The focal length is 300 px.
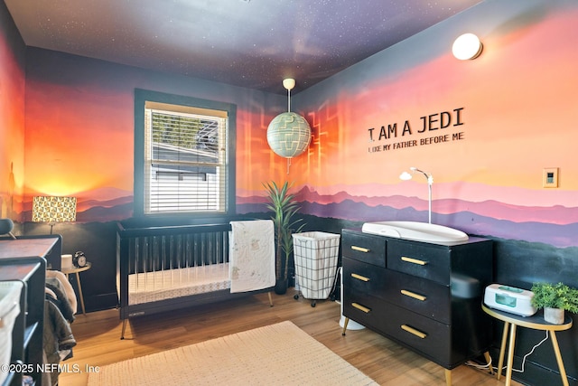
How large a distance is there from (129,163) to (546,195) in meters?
3.36

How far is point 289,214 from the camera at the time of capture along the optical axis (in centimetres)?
347

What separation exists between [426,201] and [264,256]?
153 centimetres

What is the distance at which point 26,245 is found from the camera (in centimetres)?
164

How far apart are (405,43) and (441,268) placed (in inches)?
72.6

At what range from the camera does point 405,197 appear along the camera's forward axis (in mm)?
2521

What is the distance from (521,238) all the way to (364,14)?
5.84 ft

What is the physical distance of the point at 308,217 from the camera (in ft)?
12.2

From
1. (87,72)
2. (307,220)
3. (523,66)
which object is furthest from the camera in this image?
(307,220)

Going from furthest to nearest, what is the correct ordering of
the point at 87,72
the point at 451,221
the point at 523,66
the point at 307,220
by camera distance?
the point at 307,220
the point at 87,72
the point at 451,221
the point at 523,66

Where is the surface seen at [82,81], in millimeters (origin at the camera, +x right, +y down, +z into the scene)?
(-1920, -1034, 2816)

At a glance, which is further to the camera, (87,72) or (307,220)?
(307,220)

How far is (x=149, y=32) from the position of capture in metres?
2.34

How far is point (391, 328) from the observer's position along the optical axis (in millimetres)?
2055

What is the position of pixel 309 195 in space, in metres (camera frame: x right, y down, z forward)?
(0.25, 0.03, 3.70)

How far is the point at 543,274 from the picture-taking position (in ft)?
5.74

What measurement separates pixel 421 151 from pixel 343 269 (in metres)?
1.14

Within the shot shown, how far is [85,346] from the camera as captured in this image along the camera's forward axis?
2.24 metres

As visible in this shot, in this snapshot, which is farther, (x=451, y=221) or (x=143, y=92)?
(x=143, y=92)

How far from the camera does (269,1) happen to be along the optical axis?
1.96 meters

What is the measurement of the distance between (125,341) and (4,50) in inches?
87.1

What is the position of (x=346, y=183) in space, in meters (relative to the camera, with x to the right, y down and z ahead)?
(0.60, -0.10, 3.15)

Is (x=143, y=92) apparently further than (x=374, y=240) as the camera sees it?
Yes
